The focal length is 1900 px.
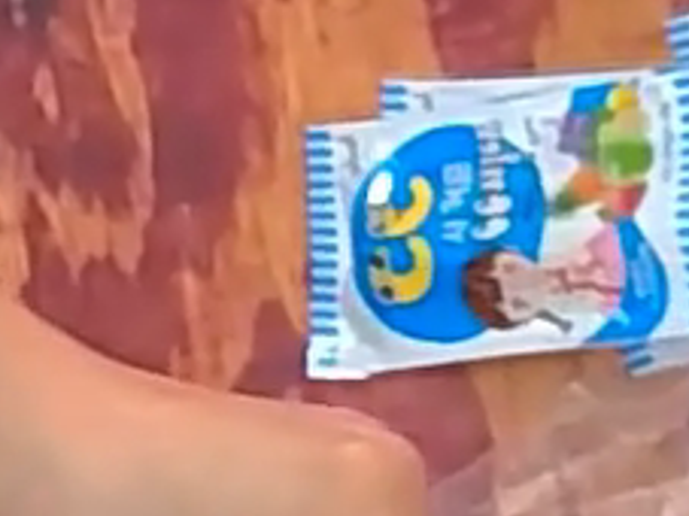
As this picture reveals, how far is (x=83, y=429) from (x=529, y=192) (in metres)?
0.162

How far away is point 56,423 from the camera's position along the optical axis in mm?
353

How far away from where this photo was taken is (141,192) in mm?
498

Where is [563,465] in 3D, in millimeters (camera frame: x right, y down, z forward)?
(56, 53, 490)

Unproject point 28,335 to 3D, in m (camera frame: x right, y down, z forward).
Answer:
(-0.062, 0.015, 0.369)

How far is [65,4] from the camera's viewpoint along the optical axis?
0.507 m

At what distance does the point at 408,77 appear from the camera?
1.668ft

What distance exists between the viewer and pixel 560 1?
51.7cm

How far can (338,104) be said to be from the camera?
1.653 feet

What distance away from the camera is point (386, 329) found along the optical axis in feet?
1.589

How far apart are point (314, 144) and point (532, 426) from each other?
93 mm

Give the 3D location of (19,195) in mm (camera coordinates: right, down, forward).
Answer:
(-85, -16, 495)

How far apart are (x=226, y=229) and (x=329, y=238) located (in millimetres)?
27

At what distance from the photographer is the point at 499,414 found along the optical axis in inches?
19.42

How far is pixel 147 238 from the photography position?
0.495 m
